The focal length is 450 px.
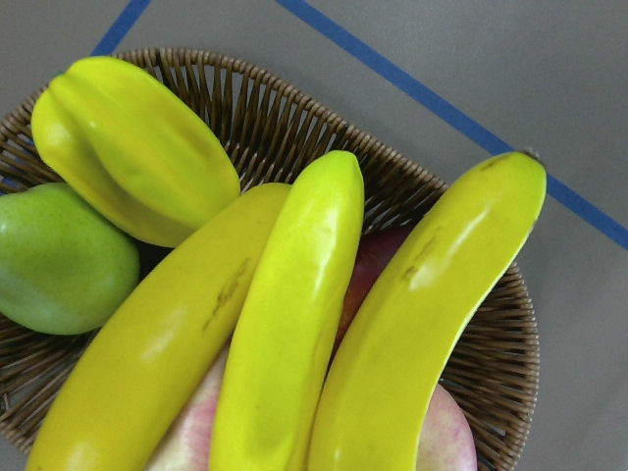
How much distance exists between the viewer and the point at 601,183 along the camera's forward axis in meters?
0.262

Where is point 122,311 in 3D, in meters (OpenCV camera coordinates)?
(-0.073, 0.030, 0.172)

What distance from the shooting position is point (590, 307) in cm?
26.4

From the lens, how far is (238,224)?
184 millimetres

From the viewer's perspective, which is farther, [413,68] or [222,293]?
[413,68]

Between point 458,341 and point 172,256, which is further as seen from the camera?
point 458,341

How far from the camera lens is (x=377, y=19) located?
10.36 inches

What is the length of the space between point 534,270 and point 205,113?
0.209m

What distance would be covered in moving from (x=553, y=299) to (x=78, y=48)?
315 millimetres

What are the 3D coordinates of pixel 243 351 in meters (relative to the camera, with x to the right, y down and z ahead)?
(-0.025, 0.042, 0.163)

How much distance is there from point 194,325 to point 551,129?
0.227 m

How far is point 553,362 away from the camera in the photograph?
0.873ft

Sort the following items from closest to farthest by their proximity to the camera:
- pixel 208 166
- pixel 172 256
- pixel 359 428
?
pixel 359 428
pixel 172 256
pixel 208 166

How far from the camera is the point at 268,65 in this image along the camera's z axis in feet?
0.864

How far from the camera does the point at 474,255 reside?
0.157 metres

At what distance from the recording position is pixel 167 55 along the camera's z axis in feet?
0.756

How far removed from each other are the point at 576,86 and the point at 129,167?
9.77 inches

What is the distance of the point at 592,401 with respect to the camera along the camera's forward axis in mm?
267

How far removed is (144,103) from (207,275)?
0.280ft

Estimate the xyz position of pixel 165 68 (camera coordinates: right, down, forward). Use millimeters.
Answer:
(-77, -85, 233)

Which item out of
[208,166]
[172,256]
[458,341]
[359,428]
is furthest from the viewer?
[458,341]

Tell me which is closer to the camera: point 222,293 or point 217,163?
point 222,293

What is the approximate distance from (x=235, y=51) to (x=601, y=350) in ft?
0.906
